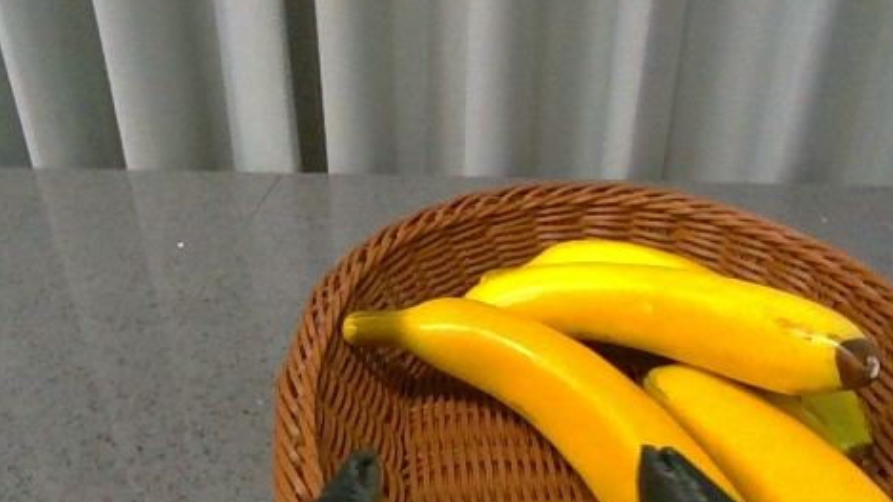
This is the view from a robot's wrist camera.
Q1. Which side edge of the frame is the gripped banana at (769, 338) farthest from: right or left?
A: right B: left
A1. B

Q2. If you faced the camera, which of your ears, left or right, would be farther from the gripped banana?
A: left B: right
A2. B

